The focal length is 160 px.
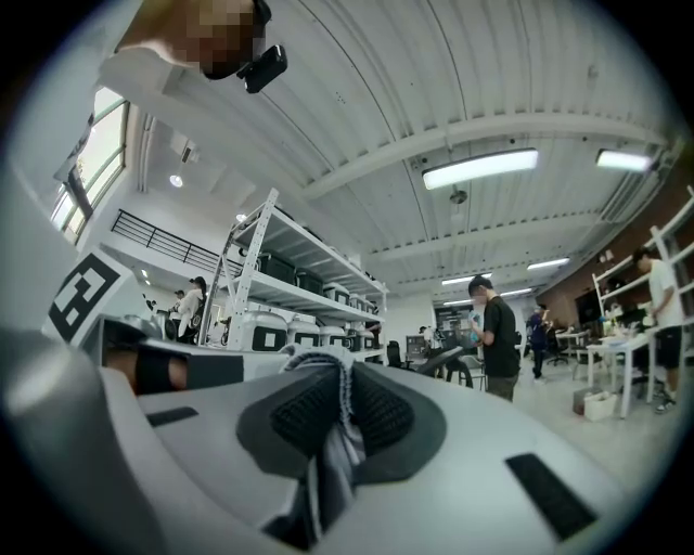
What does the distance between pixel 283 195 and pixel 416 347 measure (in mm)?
5791

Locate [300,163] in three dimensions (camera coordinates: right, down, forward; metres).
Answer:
(-0.531, -1.304, 1.587)

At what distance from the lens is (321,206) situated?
2.190 m

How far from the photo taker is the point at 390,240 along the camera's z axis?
9.781 feet

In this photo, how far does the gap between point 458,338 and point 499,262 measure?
354.1 centimetres

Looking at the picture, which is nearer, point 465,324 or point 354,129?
point 354,129

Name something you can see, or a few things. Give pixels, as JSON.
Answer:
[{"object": "clothing", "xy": [338, 449]}]

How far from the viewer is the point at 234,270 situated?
5.209 m

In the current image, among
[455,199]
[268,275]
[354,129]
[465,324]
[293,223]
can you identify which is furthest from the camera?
[465,324]

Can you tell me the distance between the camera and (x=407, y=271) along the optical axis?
422.5 centimetres

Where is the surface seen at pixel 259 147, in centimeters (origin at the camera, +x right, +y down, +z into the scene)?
(-94.9, -140.6, 135.6)

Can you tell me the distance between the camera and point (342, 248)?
2904 millimetres

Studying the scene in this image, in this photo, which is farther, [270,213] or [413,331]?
[413,331]

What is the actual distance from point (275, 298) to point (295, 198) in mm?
1258

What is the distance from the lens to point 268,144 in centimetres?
133.8

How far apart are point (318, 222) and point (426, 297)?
472.3 cm

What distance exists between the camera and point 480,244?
2.726m

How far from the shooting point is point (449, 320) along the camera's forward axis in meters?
5.586
